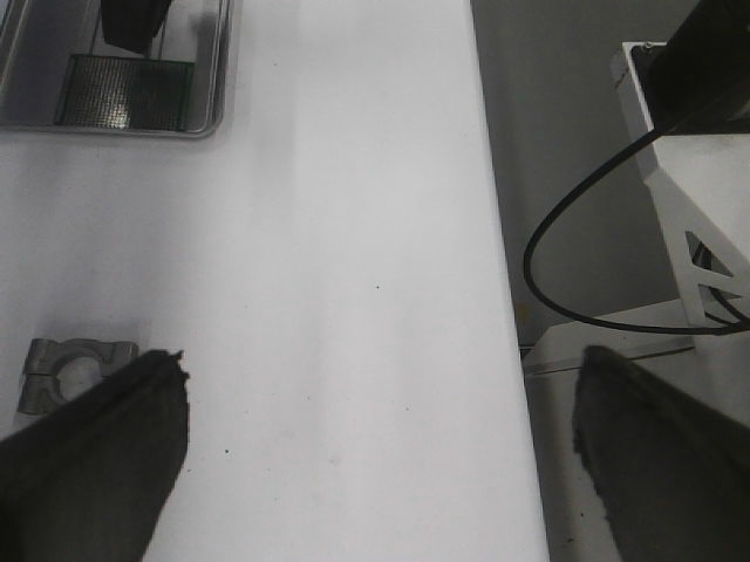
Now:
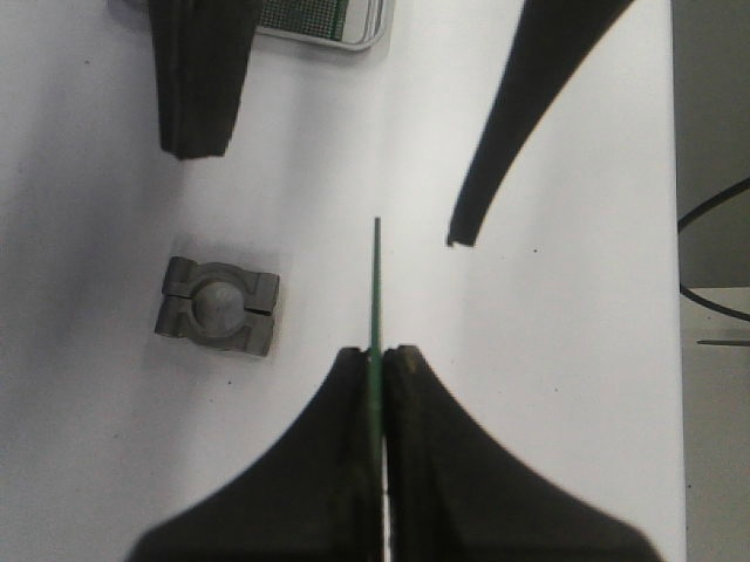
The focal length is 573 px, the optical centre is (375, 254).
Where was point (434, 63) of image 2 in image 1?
[272, 139]
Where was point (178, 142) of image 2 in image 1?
moved
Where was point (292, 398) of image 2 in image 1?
hidden
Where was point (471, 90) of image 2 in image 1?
[307, 158]
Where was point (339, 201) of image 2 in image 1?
[192, 269]
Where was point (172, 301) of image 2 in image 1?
[33, 379]
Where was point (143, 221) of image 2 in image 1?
[7, 312]
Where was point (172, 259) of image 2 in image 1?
[33, 341]
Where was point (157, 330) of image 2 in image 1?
[21, 409]
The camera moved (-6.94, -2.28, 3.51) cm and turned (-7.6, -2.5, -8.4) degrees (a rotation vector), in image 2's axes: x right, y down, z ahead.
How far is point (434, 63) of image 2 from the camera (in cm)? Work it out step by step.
In image 1: (272, 139)
Lens distortion: small
Corrected for the turn = (272, 139) rotated by (7.6, 2.5, 8.4) degrees = (318, 46)
Parallax in x = 318 − 434 = -116 px
Pixels from centre = 318 − 375 = -57 px
Depth = (focal length × move right − pixels from centre × move ahead) ÷ parallax = (573 × (-6.94) − (-57) × 3.51) ÷ (-116) = (-3976.62 − (-200.07)) ÷ (-116) = -3776.55 ÷ (-116) = 32.6 cm
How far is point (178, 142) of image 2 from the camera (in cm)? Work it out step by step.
In image 1: it moved, so can't triangulate
Depth ≈ 13.1 cm
